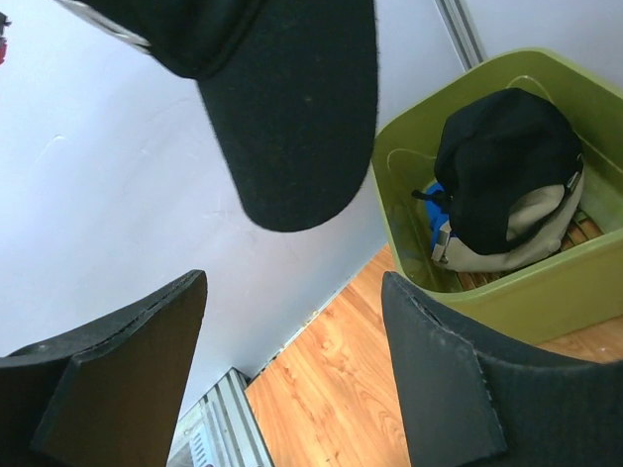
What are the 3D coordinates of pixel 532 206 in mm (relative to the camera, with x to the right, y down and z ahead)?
(251, -31, 437)

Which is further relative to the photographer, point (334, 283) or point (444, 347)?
point (334, 283)

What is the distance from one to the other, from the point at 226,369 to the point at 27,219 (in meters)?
0.423

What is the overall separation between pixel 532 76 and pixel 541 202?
22.6 cm

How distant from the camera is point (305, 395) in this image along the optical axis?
0.601m

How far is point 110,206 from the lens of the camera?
1.778ft

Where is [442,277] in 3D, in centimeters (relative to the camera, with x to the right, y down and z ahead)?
(18.6, 6.3, 54.8)

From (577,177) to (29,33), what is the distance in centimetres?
65.2

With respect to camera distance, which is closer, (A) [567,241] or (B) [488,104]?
(B) [488,104]

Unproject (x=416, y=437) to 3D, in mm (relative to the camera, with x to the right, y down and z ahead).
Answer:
(29, 56, 104)

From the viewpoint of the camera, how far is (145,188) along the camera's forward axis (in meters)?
0.554

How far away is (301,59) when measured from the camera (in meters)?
0.138

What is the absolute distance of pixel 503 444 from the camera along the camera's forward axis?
0.208 feet

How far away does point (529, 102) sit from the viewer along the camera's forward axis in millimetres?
433

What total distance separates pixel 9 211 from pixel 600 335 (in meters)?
0.722

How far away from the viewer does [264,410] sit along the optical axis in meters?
0.630

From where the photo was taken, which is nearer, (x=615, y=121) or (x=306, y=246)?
(x=615, y=121)

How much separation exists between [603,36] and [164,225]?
67.4 cm

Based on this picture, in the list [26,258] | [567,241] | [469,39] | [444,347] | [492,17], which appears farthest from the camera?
[469,39]

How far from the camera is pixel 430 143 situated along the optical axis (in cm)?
64.1

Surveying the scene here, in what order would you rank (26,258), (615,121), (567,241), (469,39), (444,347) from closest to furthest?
(444,347), (615,121), (567,241), (26,258), (469,39)

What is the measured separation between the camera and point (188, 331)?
0.425 feet

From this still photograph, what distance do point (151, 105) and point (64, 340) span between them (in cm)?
50.8
